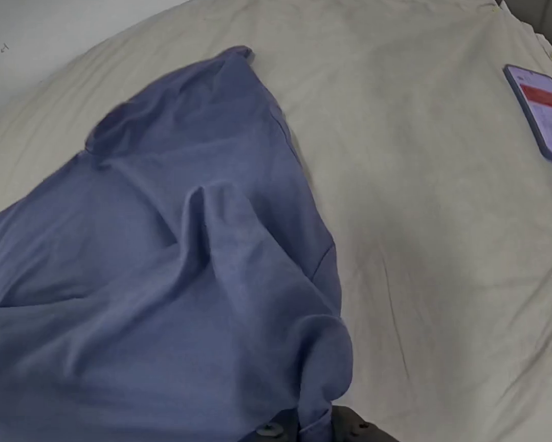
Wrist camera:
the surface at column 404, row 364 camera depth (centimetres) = 13.4
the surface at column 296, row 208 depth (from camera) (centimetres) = 19.1
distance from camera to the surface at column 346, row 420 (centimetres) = 7.7
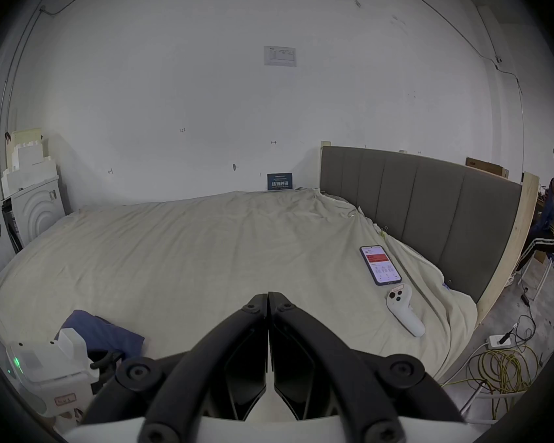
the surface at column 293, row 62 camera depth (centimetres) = 96.0
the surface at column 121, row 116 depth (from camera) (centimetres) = 86.3
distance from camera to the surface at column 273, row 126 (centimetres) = 112.7
